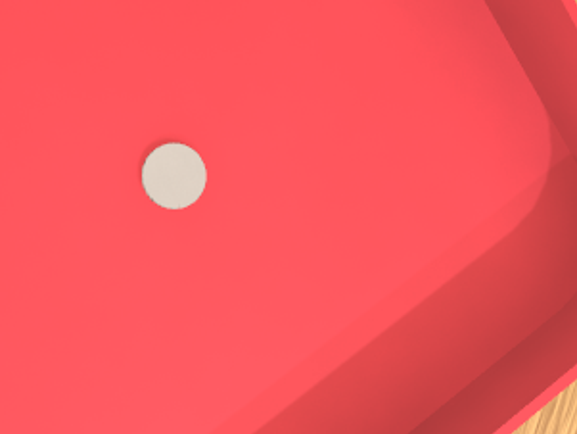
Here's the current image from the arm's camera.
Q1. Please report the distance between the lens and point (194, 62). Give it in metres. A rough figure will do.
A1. The depth is 0.29 metres.

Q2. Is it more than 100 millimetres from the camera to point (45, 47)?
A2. yes

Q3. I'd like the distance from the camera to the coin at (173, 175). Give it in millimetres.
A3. Around 281 millimetres.

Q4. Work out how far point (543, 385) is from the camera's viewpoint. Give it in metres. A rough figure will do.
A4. The camera is 0.29 metres from point (543, 385).

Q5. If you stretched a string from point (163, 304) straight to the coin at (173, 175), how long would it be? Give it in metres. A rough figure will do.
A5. They're about 0.04 metres apart.

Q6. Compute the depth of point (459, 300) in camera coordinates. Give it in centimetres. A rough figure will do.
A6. Close to 32 centimetres.

